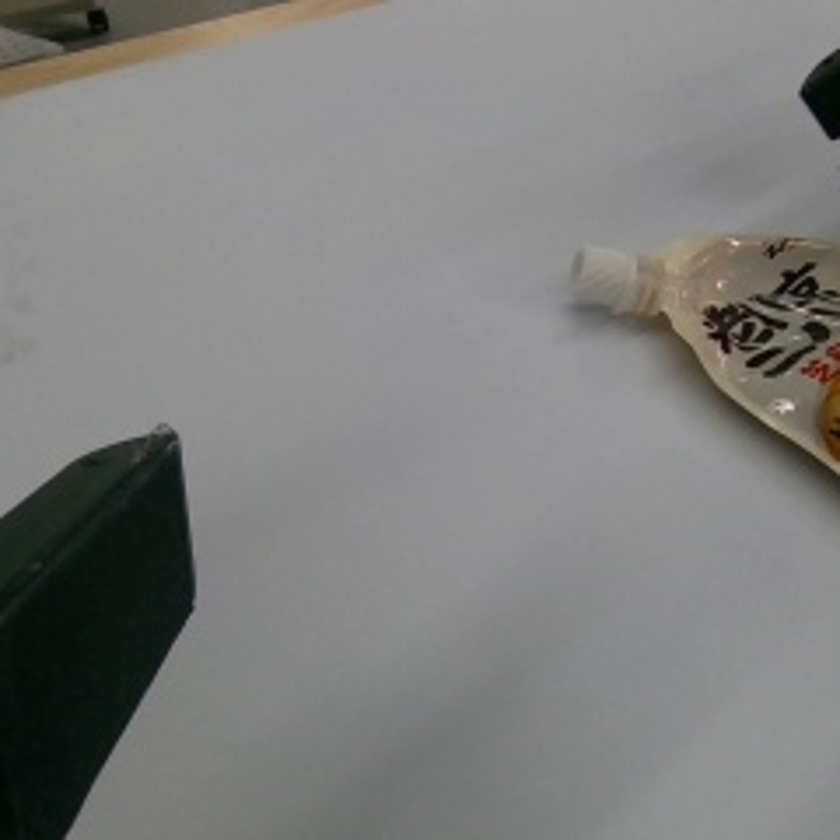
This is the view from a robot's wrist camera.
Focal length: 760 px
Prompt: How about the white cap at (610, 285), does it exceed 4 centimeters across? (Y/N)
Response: N

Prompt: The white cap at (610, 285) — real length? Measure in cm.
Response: 2.5 centimeters

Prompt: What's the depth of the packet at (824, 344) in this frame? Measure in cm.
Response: 21.9 centimeters

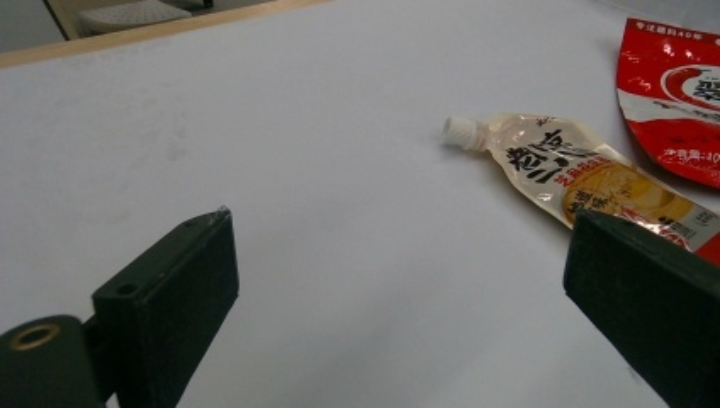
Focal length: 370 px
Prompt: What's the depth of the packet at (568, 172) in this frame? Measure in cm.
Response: 21.6 centimeters

